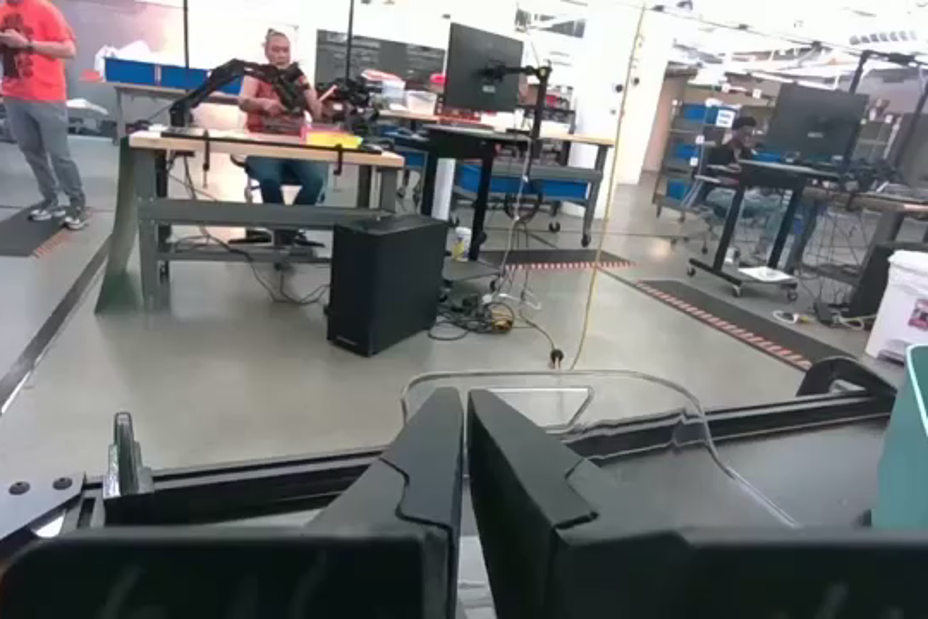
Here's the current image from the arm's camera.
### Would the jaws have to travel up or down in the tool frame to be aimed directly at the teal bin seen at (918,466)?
down

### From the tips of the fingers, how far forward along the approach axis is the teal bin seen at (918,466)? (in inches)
about 6.1 in

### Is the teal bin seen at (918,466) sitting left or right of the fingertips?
right

